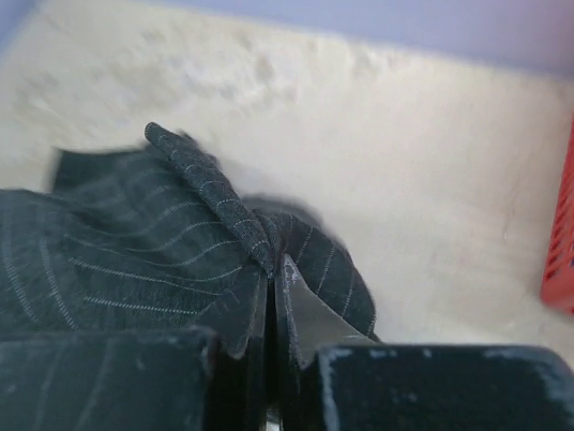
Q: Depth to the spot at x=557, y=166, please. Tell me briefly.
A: 17.4 inches.
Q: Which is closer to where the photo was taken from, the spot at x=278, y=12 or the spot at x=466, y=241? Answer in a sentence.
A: Pretty sure it's the spot at x=466, y=241.
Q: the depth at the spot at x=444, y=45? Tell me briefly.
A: 19.6 inches or so.
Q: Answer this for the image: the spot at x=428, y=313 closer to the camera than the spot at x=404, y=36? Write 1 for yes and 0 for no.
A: 1
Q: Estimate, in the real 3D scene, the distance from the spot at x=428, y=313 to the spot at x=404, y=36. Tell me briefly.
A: approx 12.8 inches
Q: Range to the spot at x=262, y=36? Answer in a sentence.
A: It's about 21.8 inches away.
